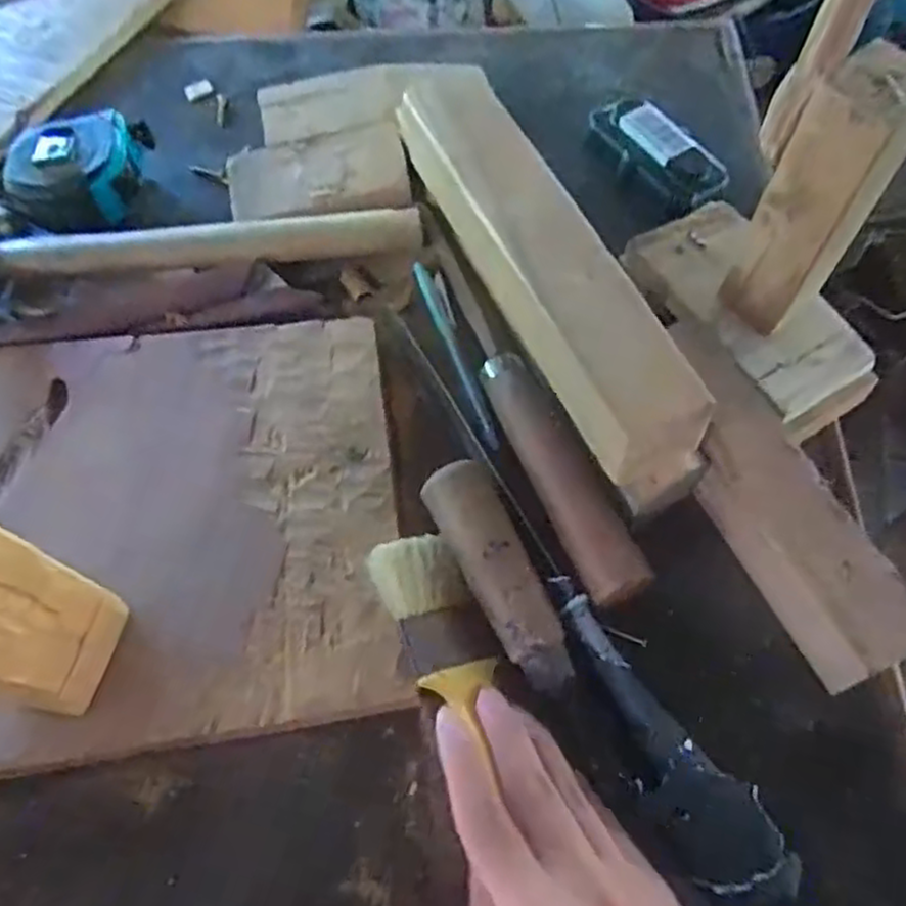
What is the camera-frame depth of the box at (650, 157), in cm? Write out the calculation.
Edges: (601, 106), (716, 201)
Physical size across the view: about 9.9 cm
Apparent size = sqrt((716 - 601)^2 + (201 - 106)^2) = 149 px
Focal length: about 750 px
Depth = focal length * physical size / apparent size = 750 * 9.9 / 149 = 49.8 cm
